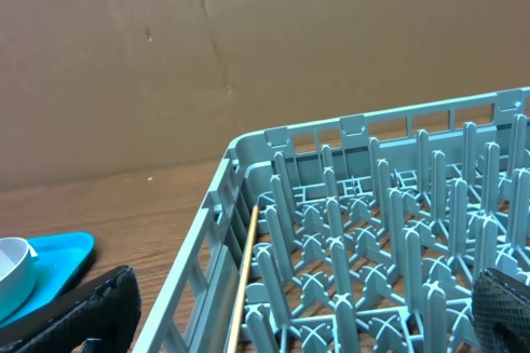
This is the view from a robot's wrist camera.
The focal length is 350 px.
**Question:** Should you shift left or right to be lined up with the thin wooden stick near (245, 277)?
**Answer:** left

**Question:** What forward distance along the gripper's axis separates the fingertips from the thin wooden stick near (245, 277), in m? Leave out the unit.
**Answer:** 0.175

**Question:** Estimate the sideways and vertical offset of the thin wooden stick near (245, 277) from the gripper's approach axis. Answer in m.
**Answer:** 0.056 left, 0.164 down

